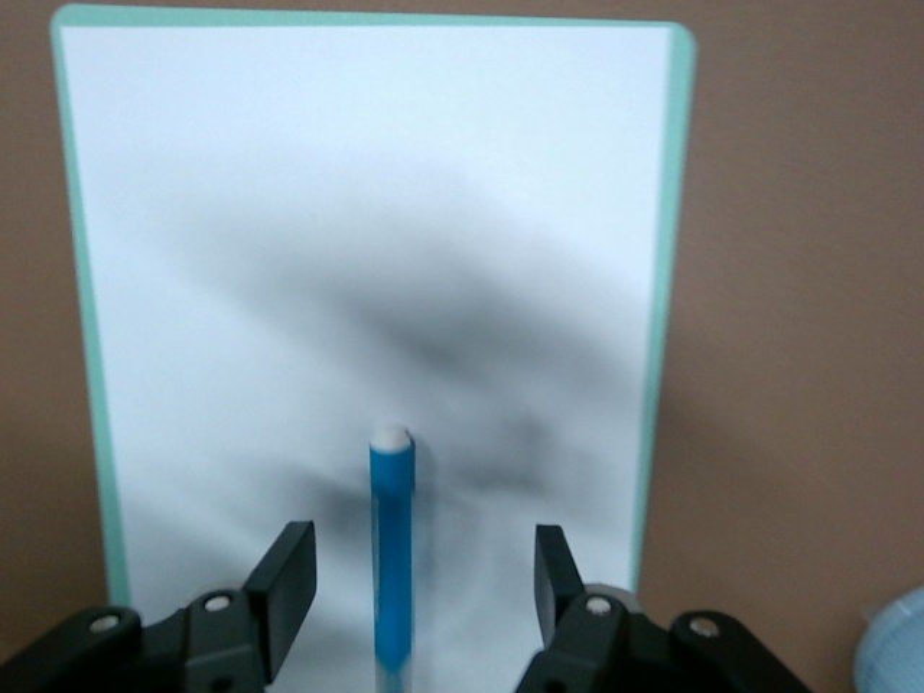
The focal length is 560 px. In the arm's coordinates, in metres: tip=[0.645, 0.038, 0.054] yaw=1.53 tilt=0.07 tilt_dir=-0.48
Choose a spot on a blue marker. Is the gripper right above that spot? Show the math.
Blue marker: pixel (393, 443)
Going straight down, the gripper lands at: (440, 475)
Gap right in the picture ≈ -0.018 m
Gap up in the picture ≈ 0.015 m
Picture right, in the arm's axes = (cos(yaw), sin(yaw)) = (cos(1.53), sin(1.53)) = (0.041, 0.999)
Picture up, in the arm's axes = (-sin(yaw), cos(yaw)) = (-0.999, 0.041)
Move = gap right · picture right + gap up · picture up = -0.018 · (0.041, 0.999) + 0.015 · (-0.999, 0.041) = (-0.016, -0.017) m
Target = tip + move = (0.645, 0.038) + (-0.016, -0.017) = (0.629, 0.021) m
Distance to move = √((-0.016)² + (-0.017)²) = 0.023 m
Lined up (within 0.02 m)? 0.023 ≥ 0.02, so no
